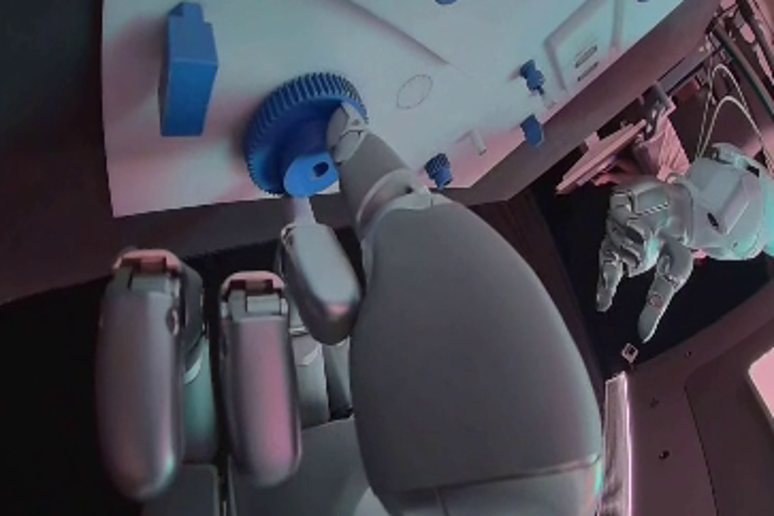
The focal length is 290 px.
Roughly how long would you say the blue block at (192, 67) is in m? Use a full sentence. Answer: The true length of the blue block at (192, 67), not its pixel size, is 0.031 meters.
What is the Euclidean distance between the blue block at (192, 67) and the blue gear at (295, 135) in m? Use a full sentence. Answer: The segment joining the blue block at (192, 67) and the blue gear at (295, 135) has a length of 0.060 meters.
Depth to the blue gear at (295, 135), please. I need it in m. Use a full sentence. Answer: From where the picture was taken, the blue gear at (295, 135) is about 0.114 meters away.
